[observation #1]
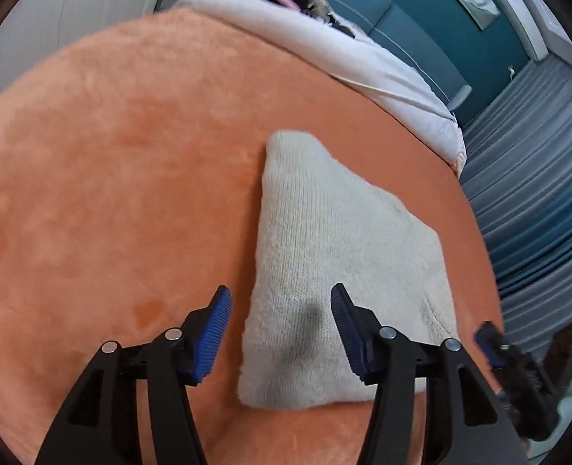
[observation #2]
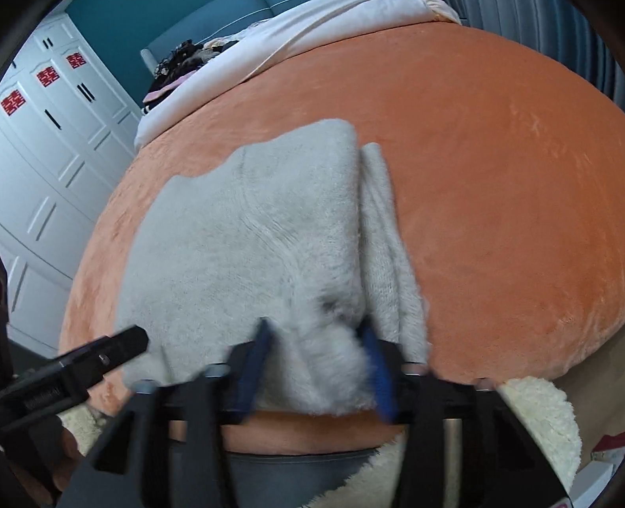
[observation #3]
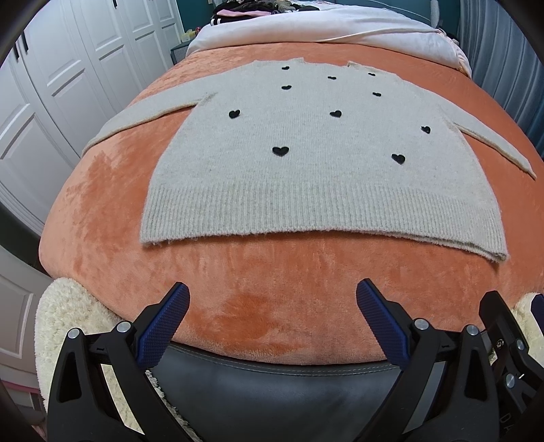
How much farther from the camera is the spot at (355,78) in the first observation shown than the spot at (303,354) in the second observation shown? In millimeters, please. 599
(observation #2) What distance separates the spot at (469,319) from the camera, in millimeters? 127
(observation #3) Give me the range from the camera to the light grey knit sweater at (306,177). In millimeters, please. 226
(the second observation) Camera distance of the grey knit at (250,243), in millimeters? 144
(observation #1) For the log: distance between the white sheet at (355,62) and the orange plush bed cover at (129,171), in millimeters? 842
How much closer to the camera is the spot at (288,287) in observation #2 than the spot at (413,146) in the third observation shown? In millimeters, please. 128
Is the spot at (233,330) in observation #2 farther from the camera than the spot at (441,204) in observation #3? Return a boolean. false
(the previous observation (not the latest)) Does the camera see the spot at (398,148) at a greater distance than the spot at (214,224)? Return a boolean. true
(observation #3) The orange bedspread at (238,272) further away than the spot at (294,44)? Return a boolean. false
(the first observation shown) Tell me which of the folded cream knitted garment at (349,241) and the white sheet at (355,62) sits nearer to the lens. folded cream knitted garment
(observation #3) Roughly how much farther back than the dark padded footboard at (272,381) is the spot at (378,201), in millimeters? 61
